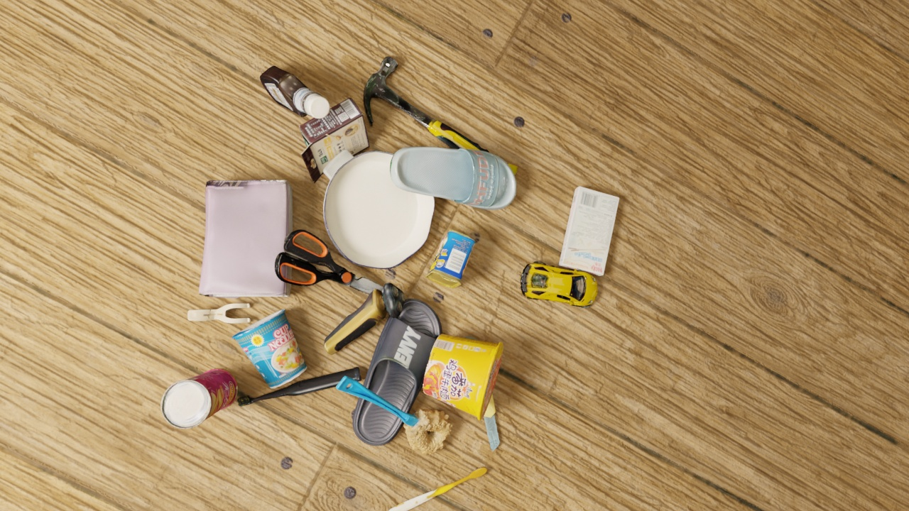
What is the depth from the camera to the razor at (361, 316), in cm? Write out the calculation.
Opposite edges: (324, 339), (403, 293)
True span across the view: about 15.9 cm
Apparent span = sqrt((403 - 324)^2 + (339 - 293)^2) = 91 px
Focal length: about 650 px
Depth = focal length * true span / apparent span = 650 * 15.9 / 91 = 113.6 cm
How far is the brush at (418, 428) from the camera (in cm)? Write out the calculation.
Opposite edges: (336, 388), (450, 431)
True span across the view: about 20.5 cm
Apparent span = sqrt((450 - 336)^2 + (431 - 388)^2) = 122 px
Depth = focal length * true span / apparent span = 650 * 20.5 / 122 = 109.2 cm
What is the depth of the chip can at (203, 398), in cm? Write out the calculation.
Opposite edges: (164, 417), (232, 376)
True span across the view: about 12.4 cm
Apparent span = sqrt((232 - 164)^2 + (417 - 376)^2) = 79 px
Depth = focal length * true span / apparent span = 650 * 12.4 / 79 = 102.0 cm
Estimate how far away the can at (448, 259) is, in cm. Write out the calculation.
Opposite edges: (460, 233), (441, 285)
True span across the view: about 9.9 cm
Apparent span = sqrt((460 - 441)^2 + (285 - 233)^2) = 55 px
Depth = focal length * true span / apparent span = 650 * 9.9 / 55 = 117.0 cm
